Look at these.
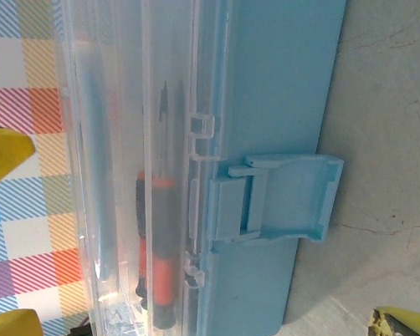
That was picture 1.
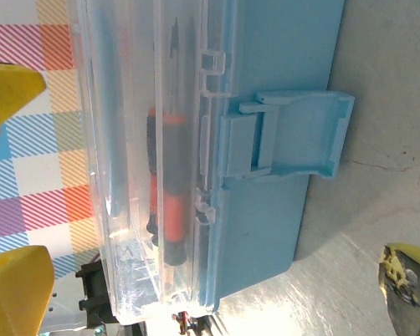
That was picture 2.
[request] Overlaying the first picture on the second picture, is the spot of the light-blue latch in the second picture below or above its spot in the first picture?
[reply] above
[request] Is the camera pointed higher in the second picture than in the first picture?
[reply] no
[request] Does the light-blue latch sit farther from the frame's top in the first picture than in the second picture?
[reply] yes
